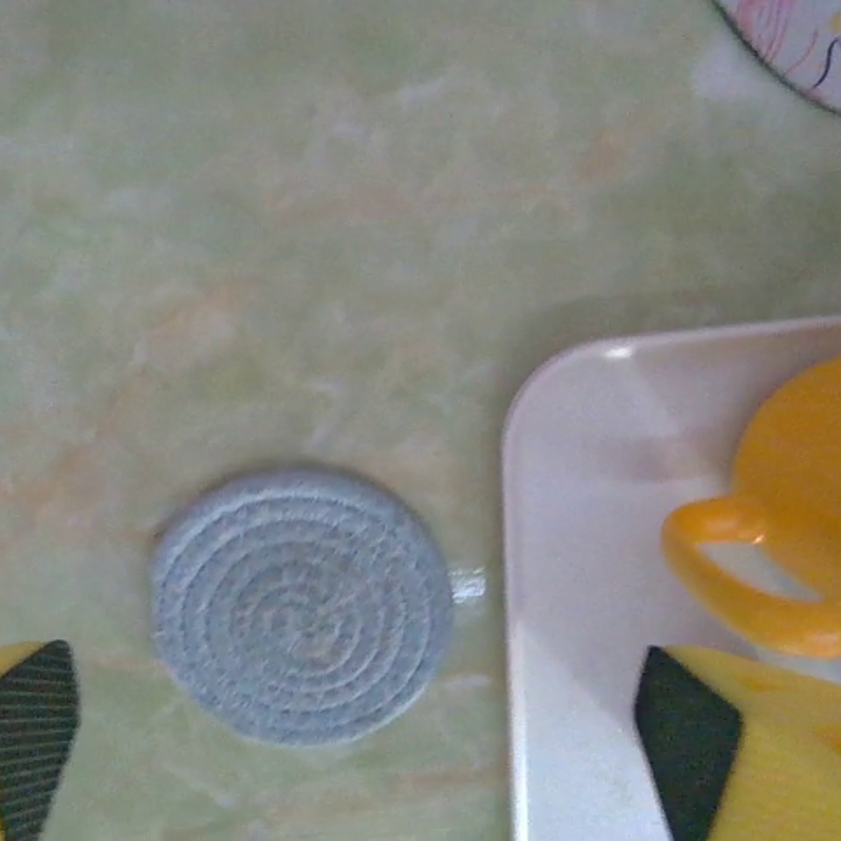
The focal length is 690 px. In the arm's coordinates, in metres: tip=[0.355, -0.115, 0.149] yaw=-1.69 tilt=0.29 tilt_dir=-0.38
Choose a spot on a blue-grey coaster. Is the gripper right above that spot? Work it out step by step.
Blue-grey coaster: at (302, 603)
Going straight down, the gripper lands at: (324, 417)
Gap right in the image ≈ -0.008 m
Gap up in the image ≈ -0.068 m
Image right, in the arm's axes = (cos(yaw), sin(yaw)) = (cos(-1.69), sin(-1.69)) = (-0.119, -0.993)
Image up, in the arm's axes = (-sin(yaw), cos(yaw)) = (0.993, -0.119)
Move = gap right × image right + gap up × image up = -0.008 × (-0.119, -0.993) + (-0.068) × (0.993, -0.119) = (-0.067, 0.016) m
Target = tip + move = (0.355, -0.115) + (-0.067, 0.016) = (0.288, -0.099) m
Distance to move = √((-0.067)² + 0.016²) = 0.069 m
Lined up (within 0.02 m)? 0.069 ≥ 0.02, so no
